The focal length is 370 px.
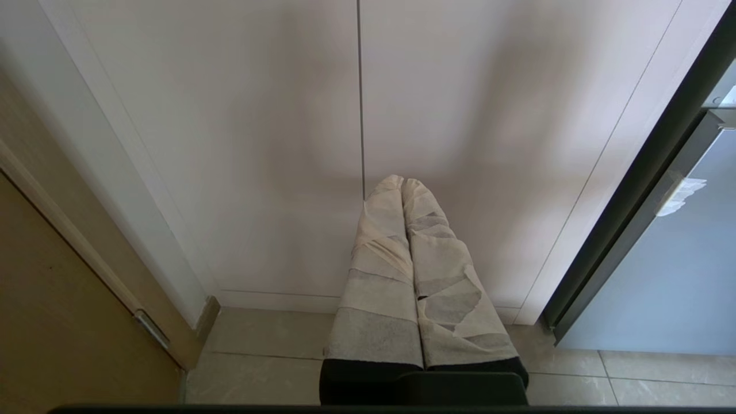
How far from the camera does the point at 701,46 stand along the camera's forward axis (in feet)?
1.882

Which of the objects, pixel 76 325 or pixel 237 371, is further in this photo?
pixel 237 371

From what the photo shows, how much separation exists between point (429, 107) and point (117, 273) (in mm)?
651

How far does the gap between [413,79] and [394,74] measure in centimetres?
3.3

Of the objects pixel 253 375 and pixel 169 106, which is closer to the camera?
pixel 169 106

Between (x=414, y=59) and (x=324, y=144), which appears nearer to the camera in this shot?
(x=414, y=59)

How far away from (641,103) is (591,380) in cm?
79.2

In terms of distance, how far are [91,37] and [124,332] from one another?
1.764ft

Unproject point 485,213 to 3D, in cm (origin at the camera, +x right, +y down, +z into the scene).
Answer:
(26.8, 1.2, 83.7)

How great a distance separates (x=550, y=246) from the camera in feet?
2.957

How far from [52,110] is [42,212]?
0.155 metres

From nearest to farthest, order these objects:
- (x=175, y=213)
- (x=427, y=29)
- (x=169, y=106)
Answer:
(x=427, y=29)
(x=169, y=106)
(x=175, y=213)

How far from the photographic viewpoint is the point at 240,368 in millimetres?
1069

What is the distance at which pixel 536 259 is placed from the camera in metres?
0.935

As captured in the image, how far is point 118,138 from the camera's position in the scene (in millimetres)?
735

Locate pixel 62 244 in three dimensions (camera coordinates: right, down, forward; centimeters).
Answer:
(-47.6, 6.0, 61.2)

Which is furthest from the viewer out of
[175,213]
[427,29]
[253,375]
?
[253,375]

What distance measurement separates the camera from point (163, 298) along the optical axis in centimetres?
87.8

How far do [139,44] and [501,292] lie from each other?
984mm

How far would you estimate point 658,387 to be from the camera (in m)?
1.033

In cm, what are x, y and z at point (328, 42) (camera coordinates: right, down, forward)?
(-5.3, -25.7, 59.8)

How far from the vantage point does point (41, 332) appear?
0.557 meters

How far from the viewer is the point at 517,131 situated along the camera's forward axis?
688 mm
